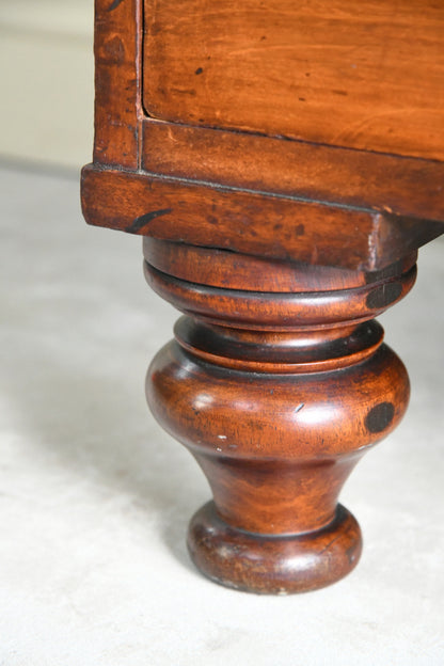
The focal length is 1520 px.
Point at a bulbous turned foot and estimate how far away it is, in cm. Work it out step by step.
Pixel: (276, 408)
Edge pixels: (267, 264), (283, 590)
Span in pixels = sqrt((283 - 267)**2 + (590 - 264)**2) = 326 px
True span ~ 14.5 cm
Distance = focal length * true span / span in pixels = 1520 * 14.5 / 326 = 67.6 cm
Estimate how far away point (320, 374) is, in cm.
67.3
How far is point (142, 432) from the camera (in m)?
0.894
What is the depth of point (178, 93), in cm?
61.1
